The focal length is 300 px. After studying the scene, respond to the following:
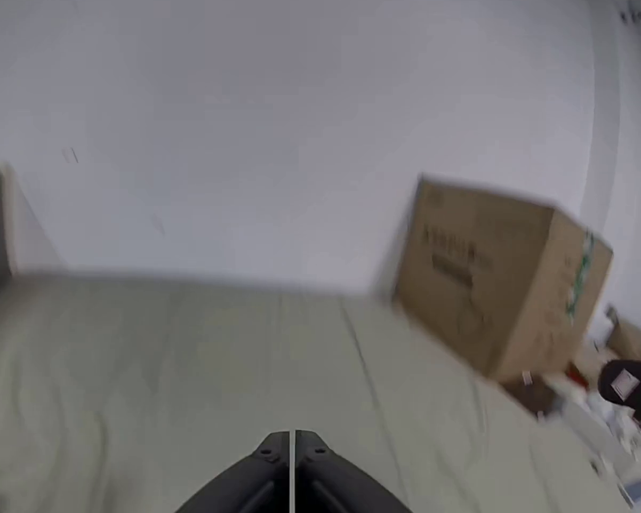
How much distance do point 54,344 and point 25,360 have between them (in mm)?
81

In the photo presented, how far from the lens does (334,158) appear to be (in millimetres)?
1040

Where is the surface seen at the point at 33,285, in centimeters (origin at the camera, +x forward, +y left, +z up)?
(66.3, 89.7, -4.6)

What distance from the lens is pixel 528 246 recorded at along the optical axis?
67.1 centimetres

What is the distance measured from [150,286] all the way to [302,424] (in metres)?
0.69

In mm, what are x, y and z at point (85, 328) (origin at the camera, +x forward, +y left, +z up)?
(543, 542, -145)

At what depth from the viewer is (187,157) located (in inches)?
34.71

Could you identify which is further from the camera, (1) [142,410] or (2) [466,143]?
(2) [466,143]

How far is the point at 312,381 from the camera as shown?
22.65 inches

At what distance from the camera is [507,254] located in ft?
2.41

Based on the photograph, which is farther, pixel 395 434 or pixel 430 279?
pixel 430 279

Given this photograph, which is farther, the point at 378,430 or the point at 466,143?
the point at 466,143

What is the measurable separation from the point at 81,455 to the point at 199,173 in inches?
33.28

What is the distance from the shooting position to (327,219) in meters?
1.09

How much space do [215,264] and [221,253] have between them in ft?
0.15

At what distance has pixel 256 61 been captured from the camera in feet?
2.83

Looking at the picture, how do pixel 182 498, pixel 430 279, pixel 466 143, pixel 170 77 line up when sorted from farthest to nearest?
pixel 466 143 → pixel 430 279 → pixel 170 77 → pixel 182 498

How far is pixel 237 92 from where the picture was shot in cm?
87.4

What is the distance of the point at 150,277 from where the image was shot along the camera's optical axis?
0.93 m

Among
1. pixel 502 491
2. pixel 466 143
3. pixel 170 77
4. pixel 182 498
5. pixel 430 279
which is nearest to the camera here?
pixel 182 498

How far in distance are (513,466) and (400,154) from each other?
1.05m

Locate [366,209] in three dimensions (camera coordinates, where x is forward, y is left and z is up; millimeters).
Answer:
(1129, -171, 179)

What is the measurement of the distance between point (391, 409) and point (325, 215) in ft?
2.36
